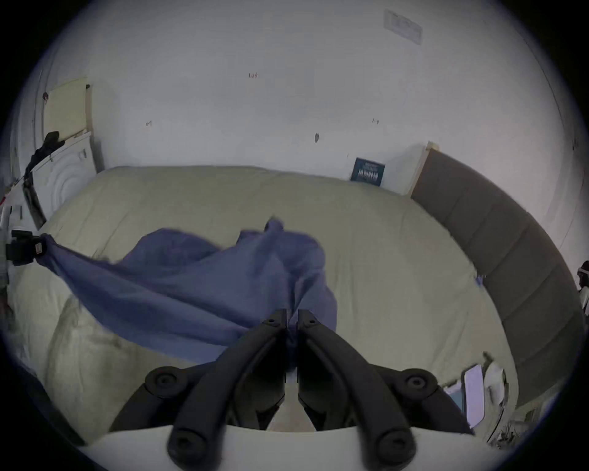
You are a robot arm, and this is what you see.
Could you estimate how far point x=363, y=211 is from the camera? 0.580 m
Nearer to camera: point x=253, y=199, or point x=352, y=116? Point x=253, y=199
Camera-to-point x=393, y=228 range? 0.515 m
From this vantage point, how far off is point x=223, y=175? 0.688 m
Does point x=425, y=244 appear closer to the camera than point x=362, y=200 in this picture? Yep
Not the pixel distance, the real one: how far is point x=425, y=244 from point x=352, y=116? 0.650 m
